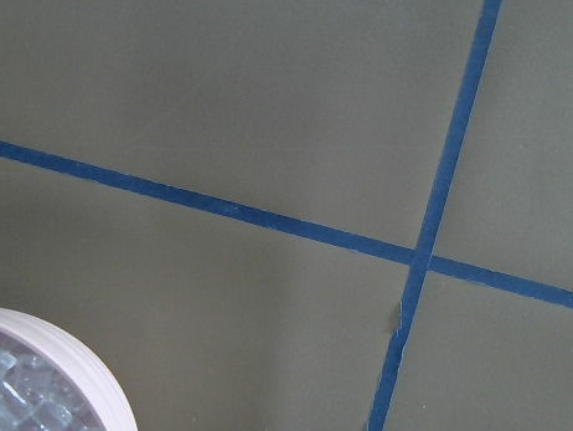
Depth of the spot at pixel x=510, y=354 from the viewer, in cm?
About 35.0 centimeters.
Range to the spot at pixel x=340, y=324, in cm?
That's 35.8 centimeters.
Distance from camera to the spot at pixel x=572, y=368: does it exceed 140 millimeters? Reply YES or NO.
YES.
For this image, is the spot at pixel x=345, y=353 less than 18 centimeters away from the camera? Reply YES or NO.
NO.
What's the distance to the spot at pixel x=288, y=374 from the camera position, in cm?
Looks like 36.3 centimeters.
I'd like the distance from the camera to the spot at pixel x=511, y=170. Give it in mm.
Roughly 343 millimeters from the viewpoint.
